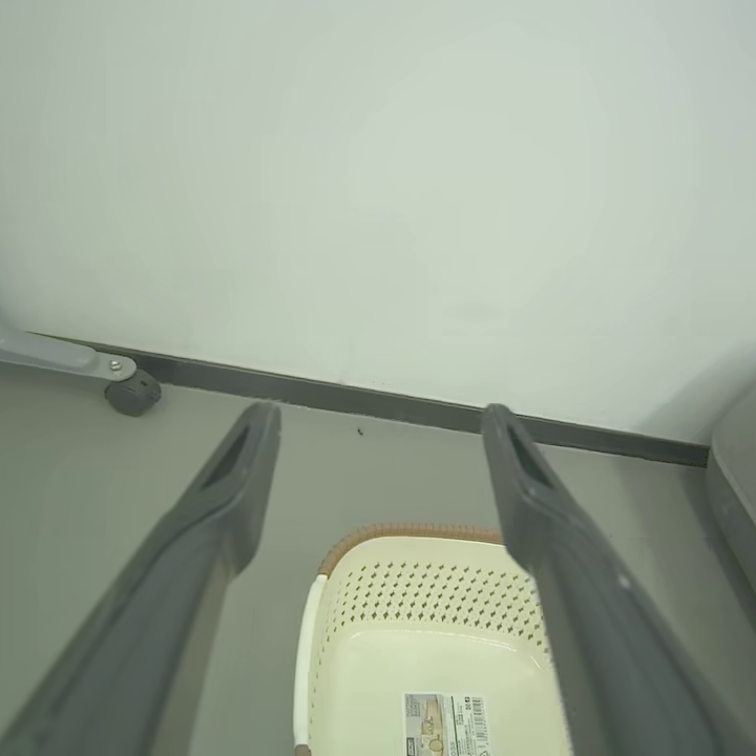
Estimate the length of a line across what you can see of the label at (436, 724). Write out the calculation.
True span ≈ 8.1 cm
Edges: (405, 724), (486, 724)
Apparent span = 486 - 405 = 81 px
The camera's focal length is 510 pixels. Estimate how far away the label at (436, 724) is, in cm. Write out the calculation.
Distance = focal length × true span / apparent span = 510 × 8.1 / 81 = 51.0 cm
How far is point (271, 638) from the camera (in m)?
0.51
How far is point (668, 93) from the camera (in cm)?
47.3
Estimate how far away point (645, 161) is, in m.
0.52
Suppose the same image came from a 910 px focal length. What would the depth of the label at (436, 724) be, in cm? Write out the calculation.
Distance = focal length × true span / apparent span = 910 × 8.1 / 81 = 91.0 cm
